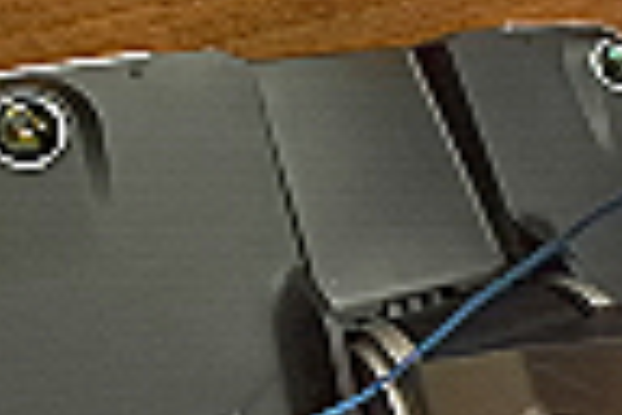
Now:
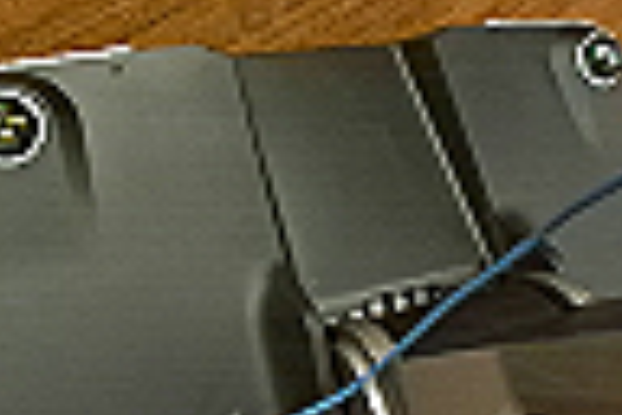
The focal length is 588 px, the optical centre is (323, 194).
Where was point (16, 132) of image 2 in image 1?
moved
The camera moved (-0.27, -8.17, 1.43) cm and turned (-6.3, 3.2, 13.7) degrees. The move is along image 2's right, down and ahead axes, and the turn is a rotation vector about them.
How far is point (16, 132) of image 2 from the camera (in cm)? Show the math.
In image 1: it moved, so can't triangulate
Depth ≈ 40.4 cm
